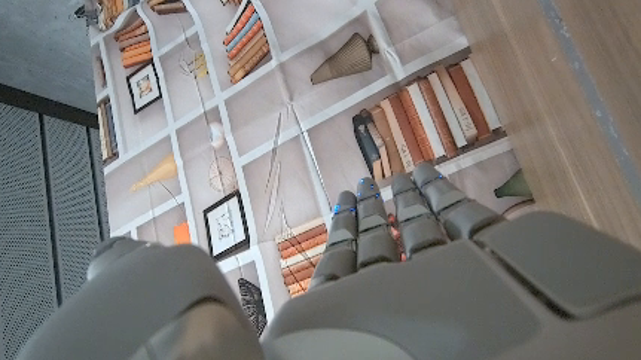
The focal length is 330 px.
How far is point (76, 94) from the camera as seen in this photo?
1.51m

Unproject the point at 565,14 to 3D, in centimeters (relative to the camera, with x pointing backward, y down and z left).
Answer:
(-24.0, -11.1, -17.9)

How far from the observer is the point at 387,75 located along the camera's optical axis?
57.9 cm

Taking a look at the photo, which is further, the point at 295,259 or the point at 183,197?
the point at 183,197

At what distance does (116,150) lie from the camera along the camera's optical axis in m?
0.83

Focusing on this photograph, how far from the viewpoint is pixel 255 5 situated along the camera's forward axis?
28.23 inches

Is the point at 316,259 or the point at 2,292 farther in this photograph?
the point at 2,292

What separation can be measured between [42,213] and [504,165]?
161.5 cm

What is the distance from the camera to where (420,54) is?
562 mm

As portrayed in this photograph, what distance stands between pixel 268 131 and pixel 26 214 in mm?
1212

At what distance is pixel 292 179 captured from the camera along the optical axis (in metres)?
0.62

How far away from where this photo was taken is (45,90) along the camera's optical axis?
1437mm

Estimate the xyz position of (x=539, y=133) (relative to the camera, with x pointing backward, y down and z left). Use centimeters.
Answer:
(-36.7, -4.8, -24.6)

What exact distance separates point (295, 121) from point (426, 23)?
278 millimetres

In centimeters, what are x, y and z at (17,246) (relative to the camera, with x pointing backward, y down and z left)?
(-122.2, 22.2, 109.9)

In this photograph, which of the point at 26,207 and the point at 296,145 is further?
the point at 26,207

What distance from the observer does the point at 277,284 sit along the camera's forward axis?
1.938ft

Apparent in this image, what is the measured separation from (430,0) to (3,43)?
1.45 m

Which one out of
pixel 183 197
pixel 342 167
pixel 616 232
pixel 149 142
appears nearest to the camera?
pixel 616 232

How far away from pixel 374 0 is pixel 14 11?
1210mm

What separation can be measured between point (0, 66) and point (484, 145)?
1.67 m

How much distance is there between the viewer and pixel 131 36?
886 mm

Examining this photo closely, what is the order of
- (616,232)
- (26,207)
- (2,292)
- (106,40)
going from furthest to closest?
(26,207)
(2,292)
(106,40)
(616,232)
